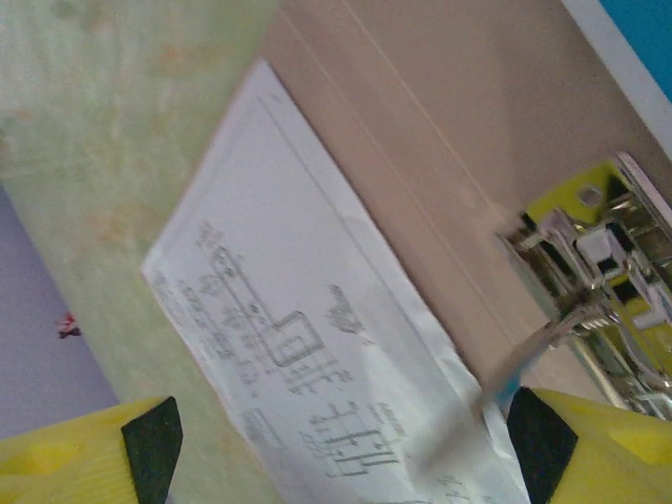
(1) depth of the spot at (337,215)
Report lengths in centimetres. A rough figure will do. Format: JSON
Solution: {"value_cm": 16}
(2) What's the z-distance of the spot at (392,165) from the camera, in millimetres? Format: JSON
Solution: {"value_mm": 135}
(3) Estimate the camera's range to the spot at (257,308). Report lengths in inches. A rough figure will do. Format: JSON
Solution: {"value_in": 9}
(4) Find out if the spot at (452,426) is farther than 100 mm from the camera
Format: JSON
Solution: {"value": true}
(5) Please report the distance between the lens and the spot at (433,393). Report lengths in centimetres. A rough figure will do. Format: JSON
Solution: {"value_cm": 16}
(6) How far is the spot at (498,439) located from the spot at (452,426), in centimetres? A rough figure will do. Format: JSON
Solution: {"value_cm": 2}
